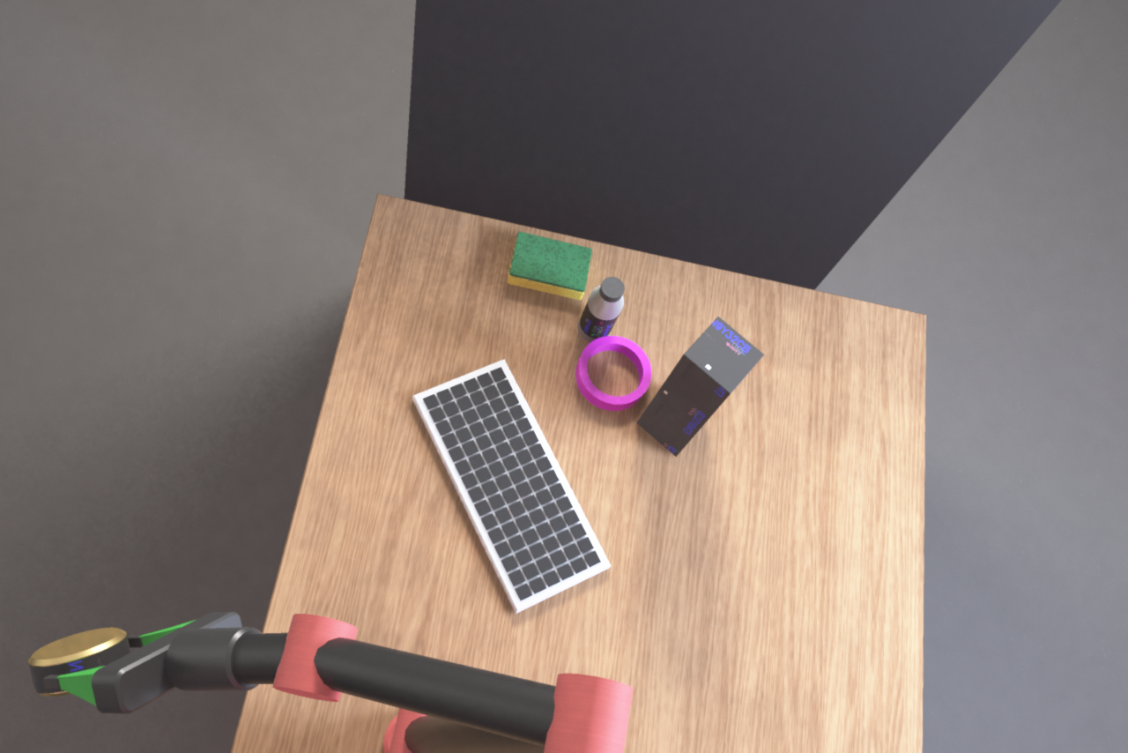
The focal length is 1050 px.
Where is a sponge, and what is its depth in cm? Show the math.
Position in the image: (550, 265)
Endpoints: (512, 257), (587, 274)
Apparent span = √((587 - 512)² + (274 - 257)²) = 77 px
Actual span ≈ 10.5 cm
Distance from the camera = focal length · actual span / apparent span = 1050 · 10.5 / 77 = 143.2 cm
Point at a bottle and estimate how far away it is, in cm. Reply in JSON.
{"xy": [602, 309], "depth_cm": 133.5}
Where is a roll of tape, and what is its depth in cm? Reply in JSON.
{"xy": [622, 348], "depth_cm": 140.7}
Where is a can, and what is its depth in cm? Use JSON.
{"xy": [77, 656], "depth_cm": 94.1}
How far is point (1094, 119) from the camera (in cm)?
280.3
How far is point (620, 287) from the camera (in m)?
1.318
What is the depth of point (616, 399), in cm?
136.6
